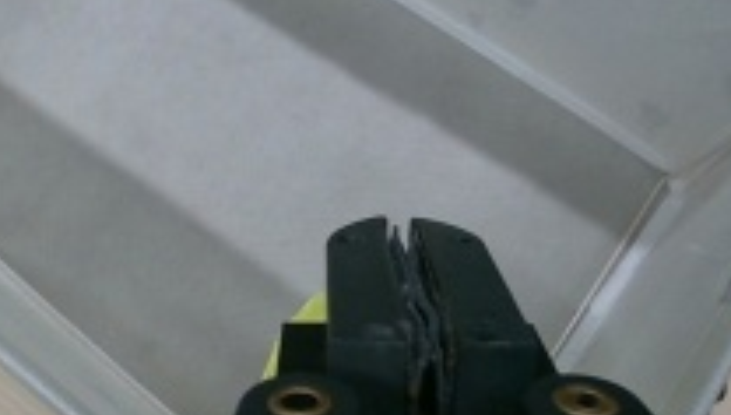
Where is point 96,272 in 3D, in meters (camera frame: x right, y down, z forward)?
(-0.148, 0.036, 0.413)

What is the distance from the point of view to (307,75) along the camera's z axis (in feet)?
1.474

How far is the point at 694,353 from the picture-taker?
0.771 ft

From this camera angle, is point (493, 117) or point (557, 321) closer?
point (557, 321)

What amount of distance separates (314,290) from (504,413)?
33.2cm

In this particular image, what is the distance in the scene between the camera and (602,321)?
40.2 centimetres

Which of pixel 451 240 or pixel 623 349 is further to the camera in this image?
pixel 623 349

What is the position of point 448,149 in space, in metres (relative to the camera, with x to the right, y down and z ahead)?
(0.046, -0.032, 0.435)

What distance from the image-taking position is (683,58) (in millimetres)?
359

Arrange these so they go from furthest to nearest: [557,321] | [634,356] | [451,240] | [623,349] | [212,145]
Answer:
[212,145]
[557,321]
[623,349]
[634,356]
[451,240]

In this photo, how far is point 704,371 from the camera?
21.8 cm

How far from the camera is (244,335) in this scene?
1.319 feet

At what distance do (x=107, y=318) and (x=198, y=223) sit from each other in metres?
0.071

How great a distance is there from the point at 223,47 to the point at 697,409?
0.338 m

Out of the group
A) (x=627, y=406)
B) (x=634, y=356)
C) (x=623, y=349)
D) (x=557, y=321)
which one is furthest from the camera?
(x=557, y=321)

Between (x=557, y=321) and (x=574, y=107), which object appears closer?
(x=557, y=321)

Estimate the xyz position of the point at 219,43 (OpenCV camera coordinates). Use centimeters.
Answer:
(-8.7, -9.7, 45.6)

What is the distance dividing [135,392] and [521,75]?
0.909 feet

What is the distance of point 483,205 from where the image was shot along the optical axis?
0.425 m

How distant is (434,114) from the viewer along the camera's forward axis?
0.442m

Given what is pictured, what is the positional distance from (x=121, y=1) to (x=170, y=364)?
22.4 cm

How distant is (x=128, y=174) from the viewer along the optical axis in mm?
430
